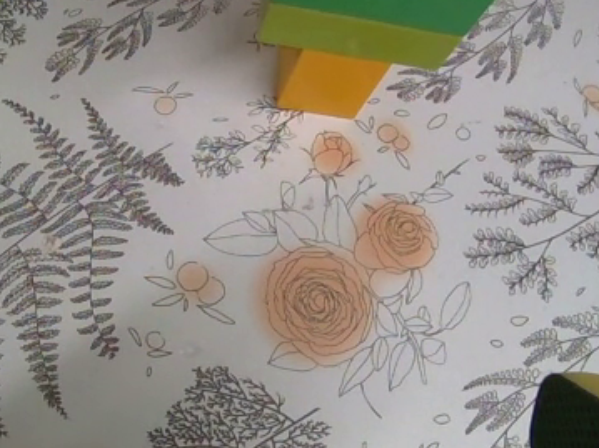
Query: If this image were spun half a turn, would the gripper appear left of the orange brick near 331,80?
Result: no
Query: If the gripper sweeps from the far right of the camera view to the far left, does it pass the orange brick near 331,80 after or before passing its current position?
Result: before
